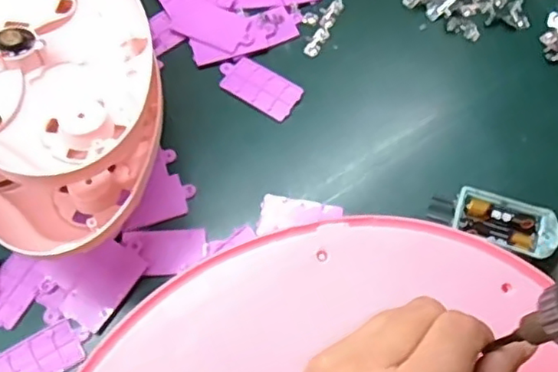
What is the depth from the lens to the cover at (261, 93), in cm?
48.0
